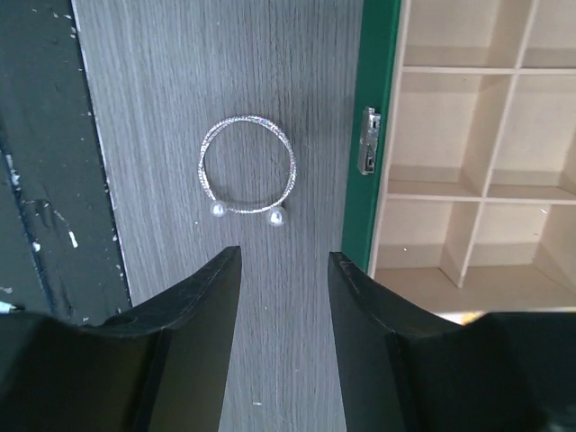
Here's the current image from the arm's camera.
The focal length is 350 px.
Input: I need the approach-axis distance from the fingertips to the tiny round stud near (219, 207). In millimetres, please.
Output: 86
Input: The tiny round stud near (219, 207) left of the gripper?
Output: yes
